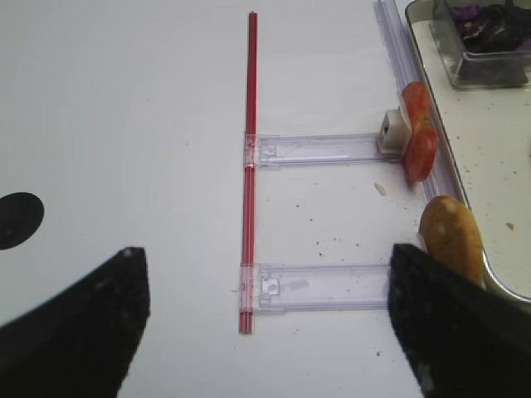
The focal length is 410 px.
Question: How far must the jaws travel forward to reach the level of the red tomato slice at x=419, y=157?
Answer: Approximately 225 millimetres.

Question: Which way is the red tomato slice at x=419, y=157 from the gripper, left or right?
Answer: Right.

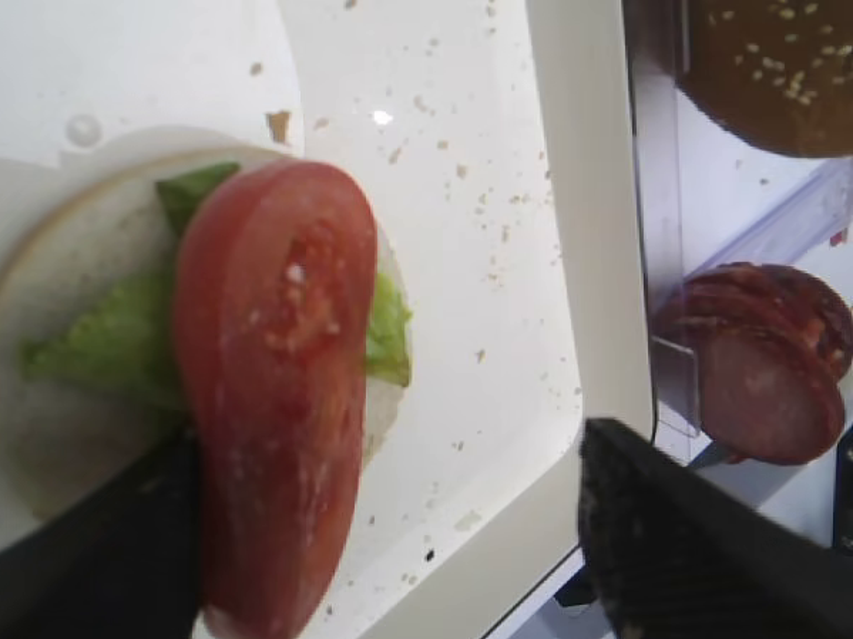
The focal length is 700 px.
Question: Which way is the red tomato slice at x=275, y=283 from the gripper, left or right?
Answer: Left.

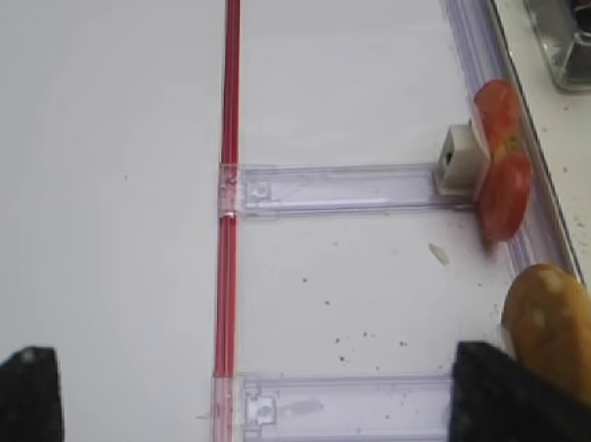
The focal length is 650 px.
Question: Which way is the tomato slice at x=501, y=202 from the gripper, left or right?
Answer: Right.

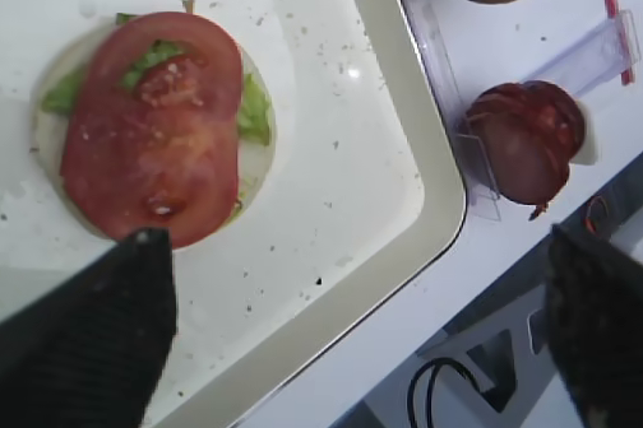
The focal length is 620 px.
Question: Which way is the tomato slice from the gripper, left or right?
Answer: Left.

